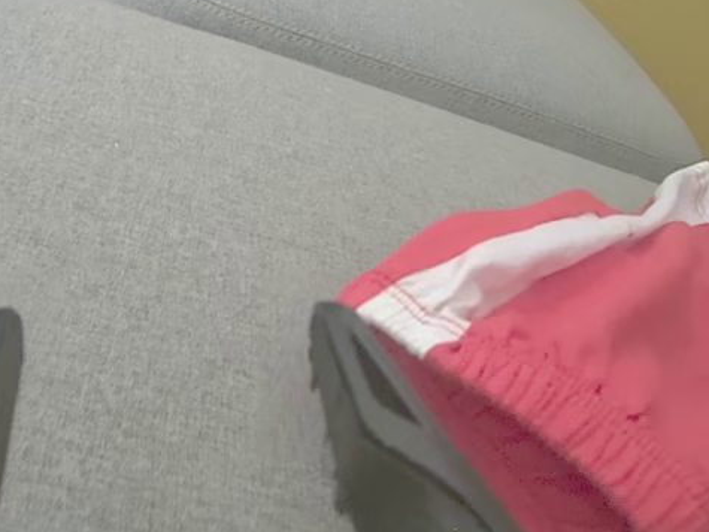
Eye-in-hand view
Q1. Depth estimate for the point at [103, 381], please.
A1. 7.3 in.

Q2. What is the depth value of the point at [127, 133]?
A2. 10.9 in.

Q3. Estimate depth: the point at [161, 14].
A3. 21.8 in.

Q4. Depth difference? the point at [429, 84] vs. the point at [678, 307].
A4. 13.8 in.

